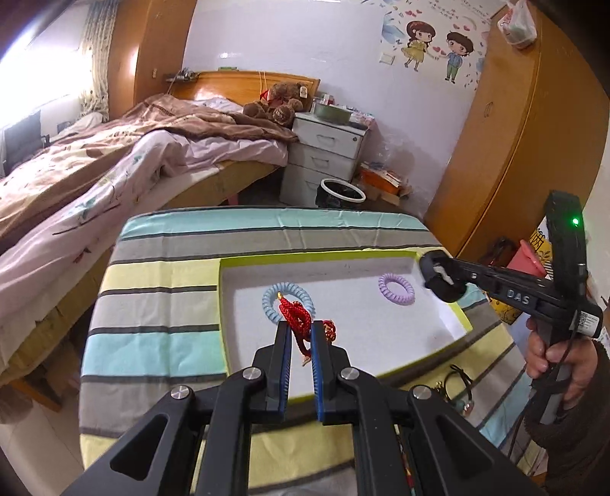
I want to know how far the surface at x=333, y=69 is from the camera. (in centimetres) 122.5 centimetres
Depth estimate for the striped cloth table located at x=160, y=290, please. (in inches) 8.8 inches
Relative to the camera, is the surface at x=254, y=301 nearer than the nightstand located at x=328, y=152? Yes
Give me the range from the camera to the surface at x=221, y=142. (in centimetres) 83.6 centimetres
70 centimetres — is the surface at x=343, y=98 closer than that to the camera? No
